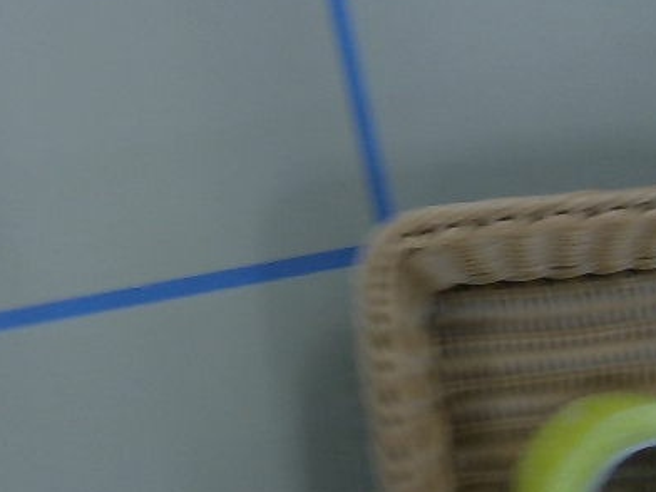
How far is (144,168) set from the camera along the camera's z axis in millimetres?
402

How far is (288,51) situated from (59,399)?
0.217 metres

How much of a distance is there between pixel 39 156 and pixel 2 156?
0.020 metres

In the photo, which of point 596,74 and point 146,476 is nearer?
point 146,476

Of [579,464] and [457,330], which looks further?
[457,330]

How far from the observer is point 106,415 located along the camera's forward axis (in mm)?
391

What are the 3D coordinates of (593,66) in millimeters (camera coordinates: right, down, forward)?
(139, -95, 416)

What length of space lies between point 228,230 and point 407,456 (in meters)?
0.144

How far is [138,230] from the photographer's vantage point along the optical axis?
39.9cm

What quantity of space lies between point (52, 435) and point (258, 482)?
0.107m

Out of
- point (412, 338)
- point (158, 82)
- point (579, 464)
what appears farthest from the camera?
point (158, 82)

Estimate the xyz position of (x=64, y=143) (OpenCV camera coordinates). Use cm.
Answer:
(-13.9, -5.4, 40.2)

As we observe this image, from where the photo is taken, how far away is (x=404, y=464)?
1.109 ft

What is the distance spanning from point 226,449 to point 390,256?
13.4cm

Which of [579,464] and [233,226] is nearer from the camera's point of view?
[579,464]

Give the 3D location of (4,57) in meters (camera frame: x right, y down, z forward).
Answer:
(-0.173, -0.101, 0.404)

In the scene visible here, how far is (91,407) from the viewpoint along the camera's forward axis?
391mm

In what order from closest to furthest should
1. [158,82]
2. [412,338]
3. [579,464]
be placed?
[579,464] → [412,338] → [158,82]

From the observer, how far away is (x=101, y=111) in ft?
1.325

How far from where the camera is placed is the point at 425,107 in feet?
1.349

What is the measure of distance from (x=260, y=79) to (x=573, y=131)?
0.545ft

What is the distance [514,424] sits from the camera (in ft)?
1.267

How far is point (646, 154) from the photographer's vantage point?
41.4 cm
